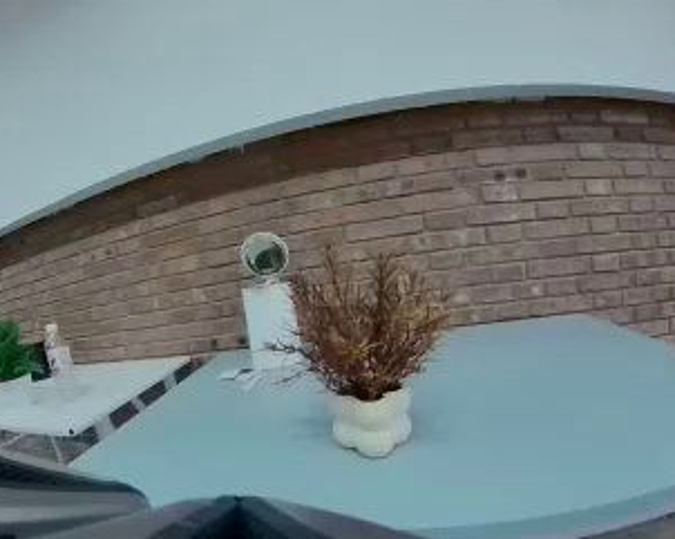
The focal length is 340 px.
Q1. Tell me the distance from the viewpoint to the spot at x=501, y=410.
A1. Estimated at 477 mm.

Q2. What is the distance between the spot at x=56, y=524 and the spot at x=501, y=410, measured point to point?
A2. Approximately 550 mm.

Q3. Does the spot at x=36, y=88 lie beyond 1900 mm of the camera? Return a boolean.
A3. false

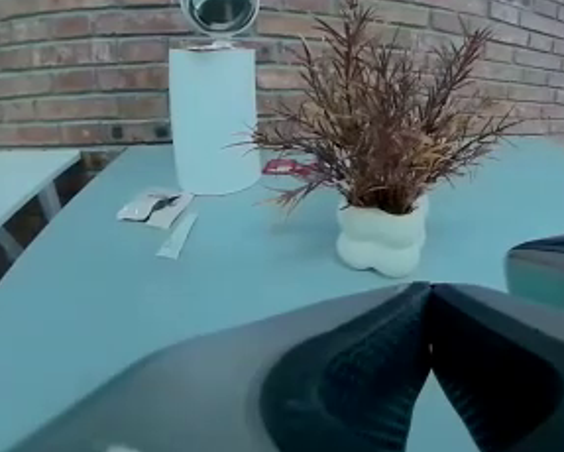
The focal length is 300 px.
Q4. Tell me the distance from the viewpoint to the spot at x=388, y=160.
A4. Estimated at 224 mm.

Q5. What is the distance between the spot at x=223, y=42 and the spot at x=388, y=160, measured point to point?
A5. Approximately 417 mm.

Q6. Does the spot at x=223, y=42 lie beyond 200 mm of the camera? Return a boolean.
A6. true

